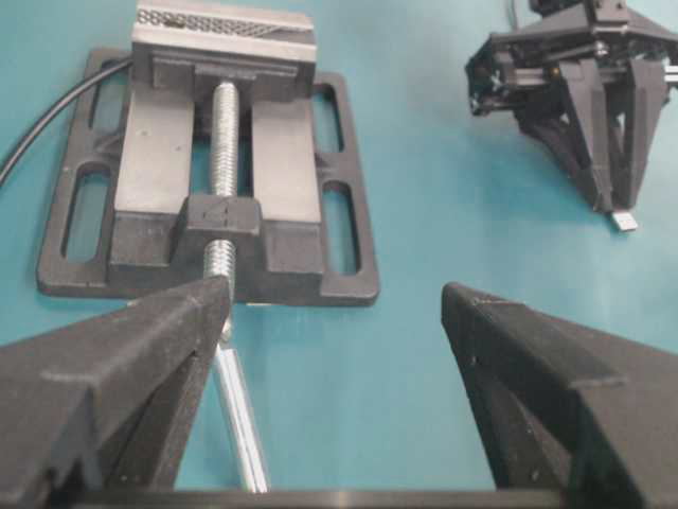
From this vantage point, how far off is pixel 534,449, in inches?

Somewhere near 5.1 inches.

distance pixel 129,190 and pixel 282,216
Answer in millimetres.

Close to 75 millimetres.

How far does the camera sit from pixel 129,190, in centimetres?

The depth is 32.8 centimetres.

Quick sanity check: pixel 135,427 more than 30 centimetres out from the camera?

no

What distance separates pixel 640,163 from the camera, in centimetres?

Roughly 40.9 centimetres from the viewpoint.

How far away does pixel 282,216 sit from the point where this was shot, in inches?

13.4 inches or so.

